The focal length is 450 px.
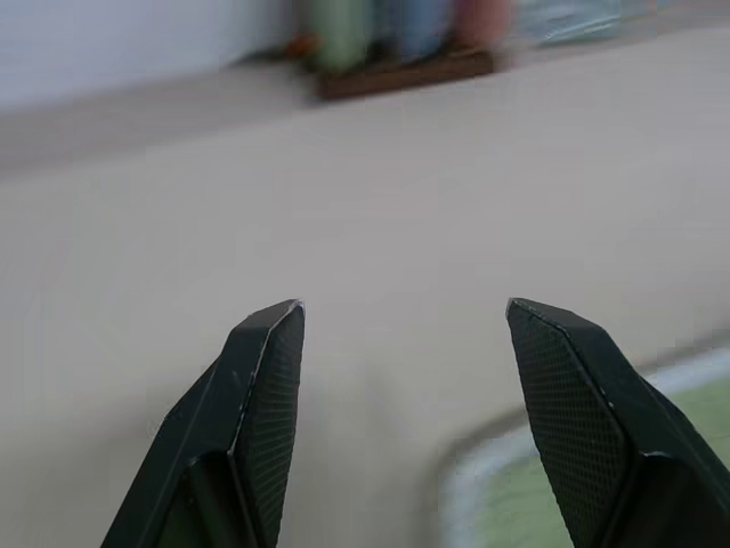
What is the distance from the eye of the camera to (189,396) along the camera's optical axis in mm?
66

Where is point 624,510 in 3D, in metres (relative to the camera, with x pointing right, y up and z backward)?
(0.035, -0.032, -0.060)

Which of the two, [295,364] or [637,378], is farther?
[295,364]

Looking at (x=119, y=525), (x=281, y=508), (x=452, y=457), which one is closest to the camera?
(x=119, y=525)

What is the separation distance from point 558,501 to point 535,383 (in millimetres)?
21

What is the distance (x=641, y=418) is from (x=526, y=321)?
0.109ft

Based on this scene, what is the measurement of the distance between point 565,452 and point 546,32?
600 millimetres

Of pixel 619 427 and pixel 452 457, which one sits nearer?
pixel 619 427

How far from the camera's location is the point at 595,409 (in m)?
0.064

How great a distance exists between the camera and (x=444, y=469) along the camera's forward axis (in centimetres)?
15.1

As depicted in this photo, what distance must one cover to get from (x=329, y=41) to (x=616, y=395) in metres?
0.448

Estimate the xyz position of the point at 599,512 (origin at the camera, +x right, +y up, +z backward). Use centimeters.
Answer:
(3.4, -3.4, -6.4)

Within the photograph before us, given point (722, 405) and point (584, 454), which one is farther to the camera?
point (722, 405)

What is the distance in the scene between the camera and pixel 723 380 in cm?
17.5

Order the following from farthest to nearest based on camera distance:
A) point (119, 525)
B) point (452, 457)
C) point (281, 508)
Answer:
point (452, 457) → point (281, 508) → point (119, 525)

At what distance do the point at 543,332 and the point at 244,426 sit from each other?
0.178 feet

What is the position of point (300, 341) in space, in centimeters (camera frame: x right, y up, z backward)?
(-1.4, -1.4, -9.7)

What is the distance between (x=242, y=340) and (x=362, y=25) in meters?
0.406

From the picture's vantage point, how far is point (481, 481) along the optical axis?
15.0 centimetres

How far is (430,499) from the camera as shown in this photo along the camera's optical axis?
0.474ft

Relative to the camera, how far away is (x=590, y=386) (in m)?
0.065

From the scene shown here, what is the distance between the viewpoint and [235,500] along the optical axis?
0.198ft

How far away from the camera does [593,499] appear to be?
0.214ft
